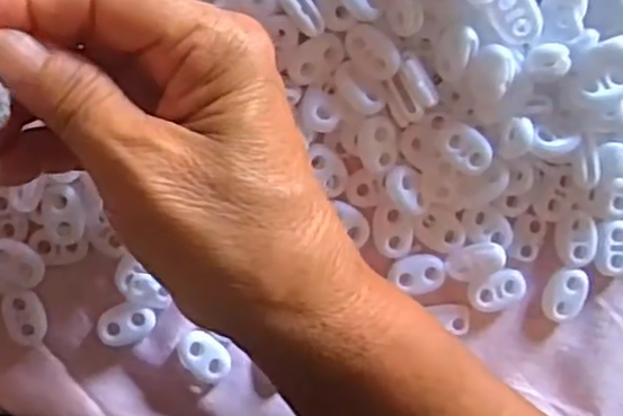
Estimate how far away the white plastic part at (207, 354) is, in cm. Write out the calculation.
Opposite edges: (182, 336), (224, 376)
Physical size ≈ 2.2 cm
Size in pixels = √((224 - 182)² + (376 - 336)²) = 58 px
Focal length ≈ 760 px
Depth = focal length · physical size / size in pixels = 760 · 2.2 / 58 = 28.8 cm
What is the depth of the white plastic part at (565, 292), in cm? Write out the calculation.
Opposite edges: (565, 268), (565, 321)
Physical size ≈ 2.1 cm
Size in pixels = 321 - 268 = 53 px
Depth = focal length · physical size / size in pixels = 760 · 2.1 / 53 = 30.1 cm
